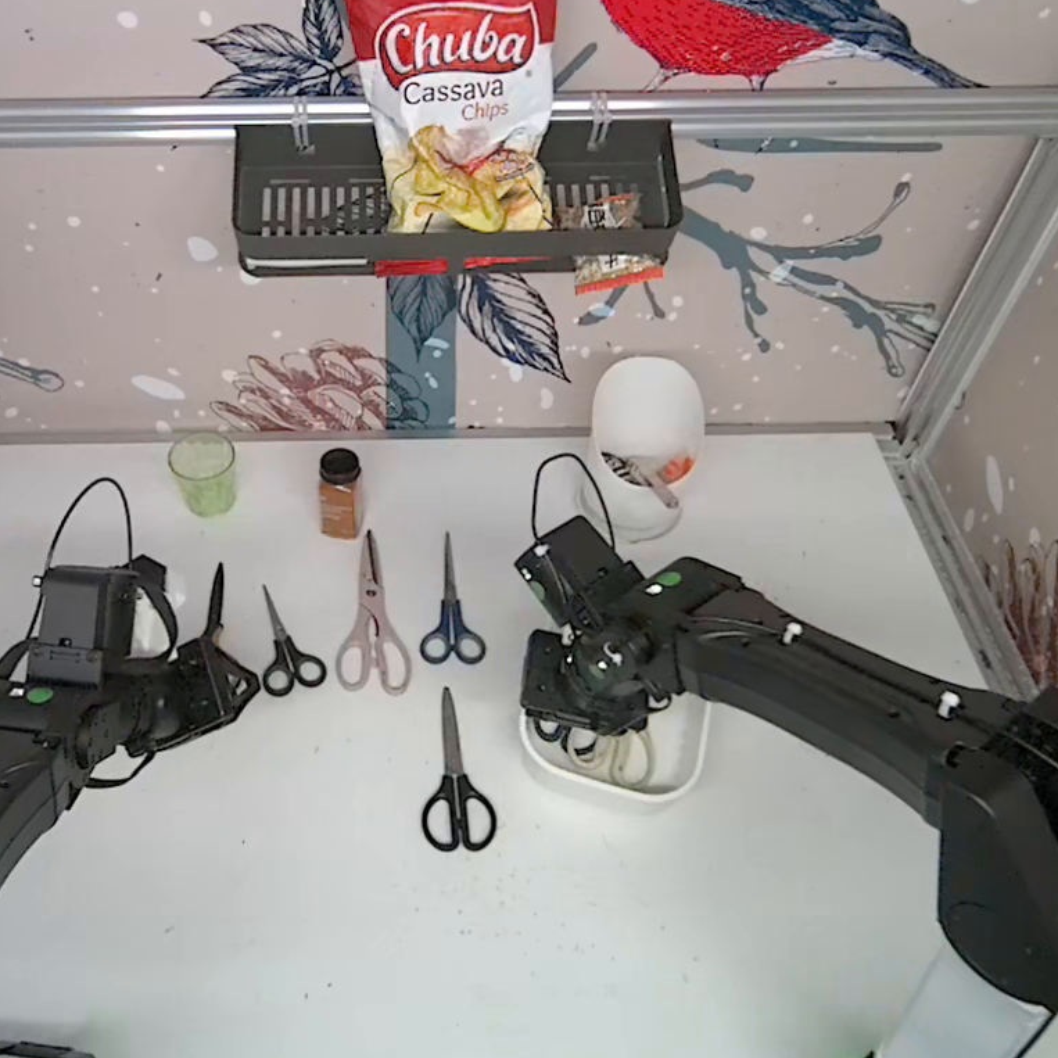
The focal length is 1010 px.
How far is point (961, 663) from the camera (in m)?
1.03
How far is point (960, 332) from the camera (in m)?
1.15
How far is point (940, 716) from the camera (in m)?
0.51
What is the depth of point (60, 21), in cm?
90.5
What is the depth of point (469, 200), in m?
0.88
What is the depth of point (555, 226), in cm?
93.3
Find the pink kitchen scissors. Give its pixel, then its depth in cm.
(376, 648), 103.8 cm
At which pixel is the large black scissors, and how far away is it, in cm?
(458, 816), 91.5 cm
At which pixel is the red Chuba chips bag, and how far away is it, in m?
(458, 47), 0.821 m
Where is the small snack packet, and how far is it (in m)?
(594, 271), 0.914 m
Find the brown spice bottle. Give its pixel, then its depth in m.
(340, 513), 1.100 m
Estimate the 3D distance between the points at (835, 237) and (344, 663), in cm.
70.9
